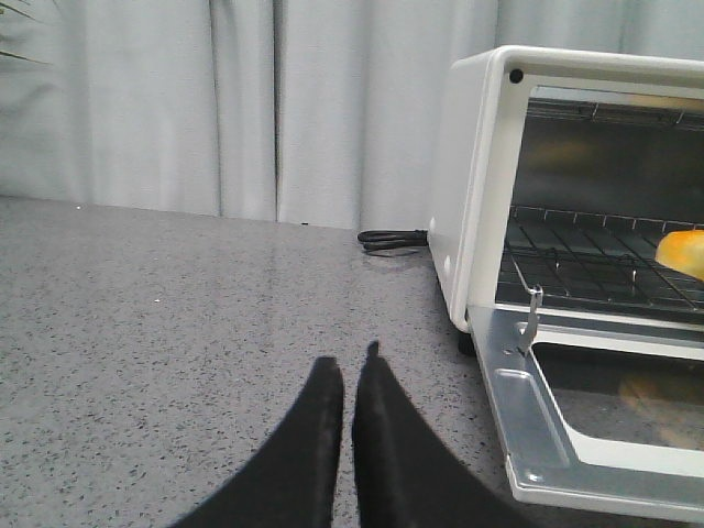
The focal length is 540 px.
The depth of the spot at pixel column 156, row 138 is 664 mm.
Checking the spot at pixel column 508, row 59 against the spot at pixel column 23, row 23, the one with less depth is the spot at pixel column 508, row 59.
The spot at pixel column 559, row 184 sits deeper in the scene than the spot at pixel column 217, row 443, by 244 mm.
